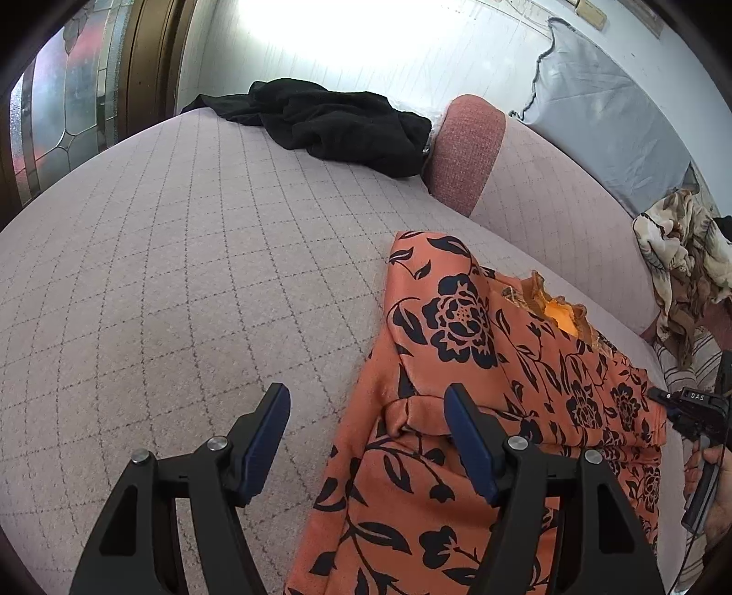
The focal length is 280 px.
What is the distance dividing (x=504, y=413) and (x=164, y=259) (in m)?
0.265

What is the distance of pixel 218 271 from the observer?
0.186m

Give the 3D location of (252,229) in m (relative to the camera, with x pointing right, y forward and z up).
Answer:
(-0.099, 0.226, 0.074)

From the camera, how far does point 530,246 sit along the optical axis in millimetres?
450

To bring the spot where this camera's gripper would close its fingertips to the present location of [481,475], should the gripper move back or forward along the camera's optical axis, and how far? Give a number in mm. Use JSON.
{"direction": "back", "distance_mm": 60}

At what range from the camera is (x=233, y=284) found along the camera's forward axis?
0.601ft

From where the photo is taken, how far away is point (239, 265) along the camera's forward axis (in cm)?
19.6

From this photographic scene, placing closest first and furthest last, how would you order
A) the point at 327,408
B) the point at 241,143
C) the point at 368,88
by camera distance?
the point at 327,408 → the point at 241,143 → the point at 368,88

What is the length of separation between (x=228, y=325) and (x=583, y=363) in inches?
13.82

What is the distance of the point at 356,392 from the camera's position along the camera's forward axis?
0.501ft

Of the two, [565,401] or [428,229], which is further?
[428,229]

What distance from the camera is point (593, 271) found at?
1.442 ft

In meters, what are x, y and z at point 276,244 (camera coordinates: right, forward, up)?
(-0.075, 0.223, 0.059)

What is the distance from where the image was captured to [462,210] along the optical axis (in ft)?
1.468

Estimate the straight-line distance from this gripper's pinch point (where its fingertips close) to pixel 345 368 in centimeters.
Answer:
4.4

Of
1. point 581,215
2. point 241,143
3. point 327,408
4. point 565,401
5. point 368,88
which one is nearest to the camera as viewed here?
point 327,408

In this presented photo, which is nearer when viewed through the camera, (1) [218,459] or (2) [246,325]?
(1) [218,459]

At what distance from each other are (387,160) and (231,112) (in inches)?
11.88

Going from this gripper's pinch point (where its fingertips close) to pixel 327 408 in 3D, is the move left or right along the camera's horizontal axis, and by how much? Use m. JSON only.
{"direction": "left", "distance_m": 0.021}

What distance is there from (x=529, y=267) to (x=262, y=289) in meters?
0.399

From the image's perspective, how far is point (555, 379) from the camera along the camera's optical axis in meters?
0.211

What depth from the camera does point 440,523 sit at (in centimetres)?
11.5

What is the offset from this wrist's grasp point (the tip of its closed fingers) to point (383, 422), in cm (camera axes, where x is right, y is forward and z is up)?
(1.0, 1.3, -2.3)

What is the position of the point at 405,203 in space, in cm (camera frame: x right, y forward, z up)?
(5.4, 35.9, 15.0)

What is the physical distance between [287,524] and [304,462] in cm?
3.5

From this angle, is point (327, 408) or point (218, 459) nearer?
point (218, 459)

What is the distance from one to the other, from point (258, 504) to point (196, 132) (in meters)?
0.478
